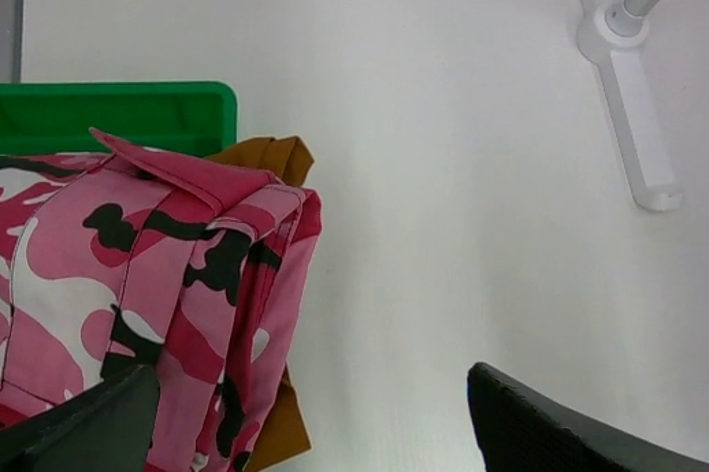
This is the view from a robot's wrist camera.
Input: How much space is there between your fingertips and the green plastic bin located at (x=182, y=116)? Give it in mm.
Output: 371
